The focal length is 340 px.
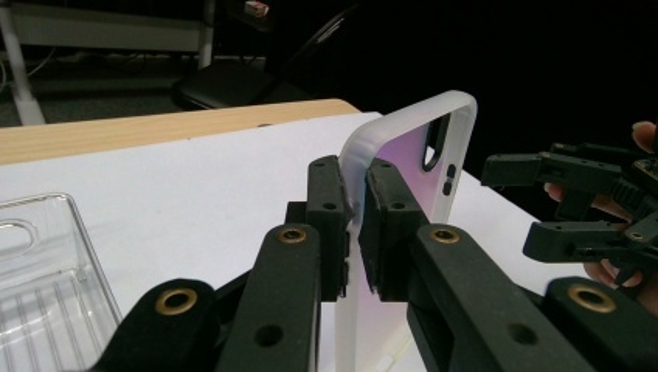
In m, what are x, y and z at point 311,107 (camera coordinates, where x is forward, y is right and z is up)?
(0.659, -0.034, 0.153)

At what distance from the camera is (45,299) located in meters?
0.230

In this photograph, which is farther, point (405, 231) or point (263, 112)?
point (263, 112)

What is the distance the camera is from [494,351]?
45 millimetres

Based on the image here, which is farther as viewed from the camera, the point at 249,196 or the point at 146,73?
the point at 146,73

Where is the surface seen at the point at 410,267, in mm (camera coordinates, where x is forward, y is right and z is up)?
(81, 20, -20)

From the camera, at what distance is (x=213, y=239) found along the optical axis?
0.315 m

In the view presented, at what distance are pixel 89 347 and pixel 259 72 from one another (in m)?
1.153

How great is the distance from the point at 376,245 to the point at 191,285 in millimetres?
43

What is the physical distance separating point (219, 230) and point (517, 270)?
355mm

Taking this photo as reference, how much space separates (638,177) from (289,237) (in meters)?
0.255

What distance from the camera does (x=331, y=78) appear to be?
133.9 cm

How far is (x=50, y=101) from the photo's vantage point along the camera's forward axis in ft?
4.823

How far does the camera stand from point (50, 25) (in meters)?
1.292

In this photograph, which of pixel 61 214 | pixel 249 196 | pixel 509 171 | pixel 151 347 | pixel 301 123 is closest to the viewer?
pixel 151 347

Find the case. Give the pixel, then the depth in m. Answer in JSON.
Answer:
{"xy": [404, 146], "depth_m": 0.159}

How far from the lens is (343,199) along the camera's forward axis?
0.090 metres

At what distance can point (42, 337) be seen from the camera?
213 mm
